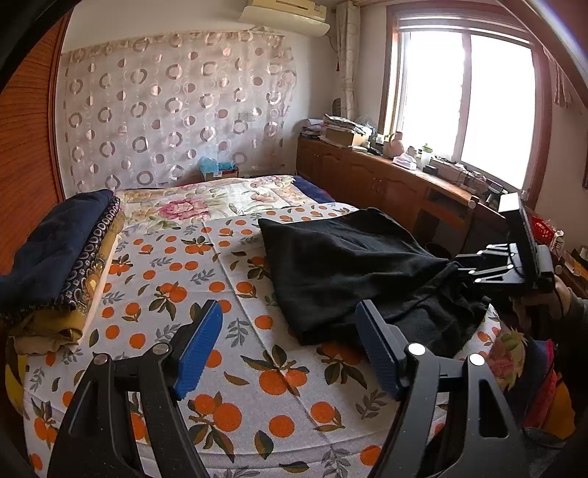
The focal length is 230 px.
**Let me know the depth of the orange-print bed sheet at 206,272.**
approx. 0.31 m

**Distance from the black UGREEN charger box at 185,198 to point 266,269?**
I'd need a view that shows the black UGREEN charger box, and this one doesn't.

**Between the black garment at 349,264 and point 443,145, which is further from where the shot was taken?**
point 443,145

